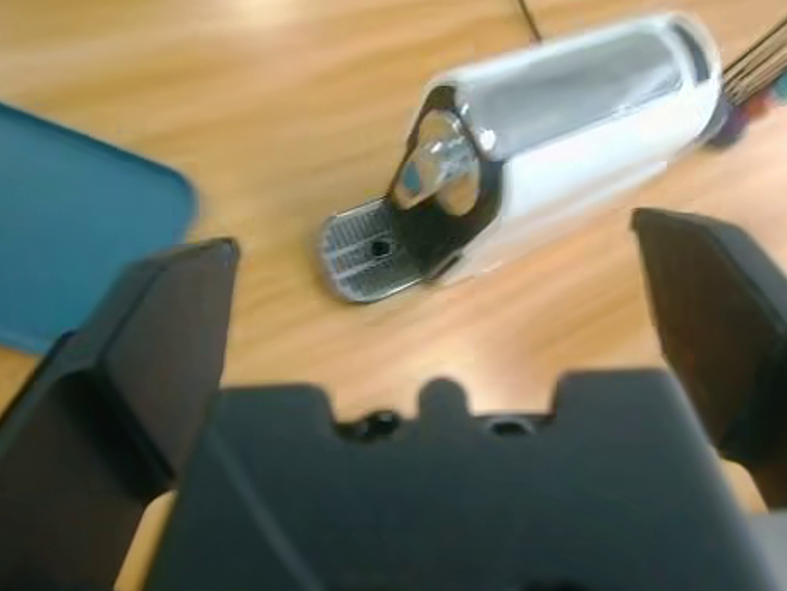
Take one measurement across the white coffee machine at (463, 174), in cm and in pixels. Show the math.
True size ~ 33.2 cm
Edges: (322, 260), (705, 30)
Apparent size = sqrt((705 - 322)**2 + (260 - 30)**2) = 447 px
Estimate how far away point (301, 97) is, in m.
0.491
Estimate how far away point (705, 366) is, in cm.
9.3
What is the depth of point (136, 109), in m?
0.438
